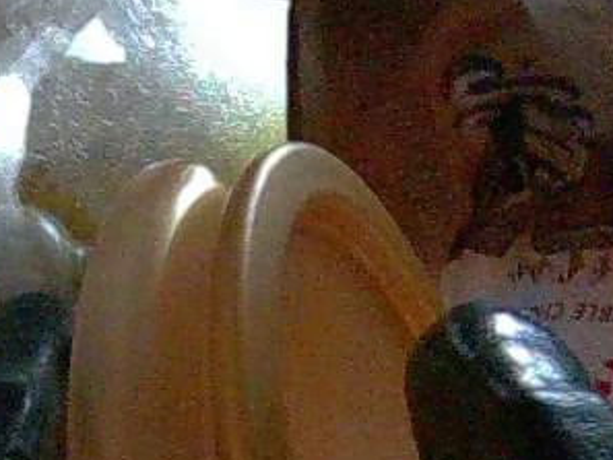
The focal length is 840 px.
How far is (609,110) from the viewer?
0.263m

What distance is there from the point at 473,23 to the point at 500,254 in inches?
2.52

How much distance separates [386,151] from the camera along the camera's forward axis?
9.98 inches

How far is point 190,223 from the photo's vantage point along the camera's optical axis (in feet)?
0.345

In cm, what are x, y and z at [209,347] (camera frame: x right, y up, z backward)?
(-1.0, -1.3, -8.9)

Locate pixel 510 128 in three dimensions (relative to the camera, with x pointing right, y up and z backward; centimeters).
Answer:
(5.5, 2.7, -24.5)

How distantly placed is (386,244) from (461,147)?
0.072 metres

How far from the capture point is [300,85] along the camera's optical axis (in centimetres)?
27.4

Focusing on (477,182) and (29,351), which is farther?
(477,182)

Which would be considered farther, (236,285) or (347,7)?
(347,7)

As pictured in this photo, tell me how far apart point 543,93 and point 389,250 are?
0.093 m

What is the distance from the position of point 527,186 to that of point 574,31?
49 millimetres

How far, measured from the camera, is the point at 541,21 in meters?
0.254

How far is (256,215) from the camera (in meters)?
0.108

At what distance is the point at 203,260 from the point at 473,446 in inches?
1.47

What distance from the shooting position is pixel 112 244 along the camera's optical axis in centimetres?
10.1

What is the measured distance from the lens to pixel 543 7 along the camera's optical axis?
256 millimetres

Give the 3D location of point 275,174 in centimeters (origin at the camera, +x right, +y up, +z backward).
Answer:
(-0.5, 0.8, -12.0)

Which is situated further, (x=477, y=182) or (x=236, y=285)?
(x=477, y=182)

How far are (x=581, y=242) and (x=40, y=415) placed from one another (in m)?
0.214

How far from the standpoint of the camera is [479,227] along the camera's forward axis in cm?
24.4
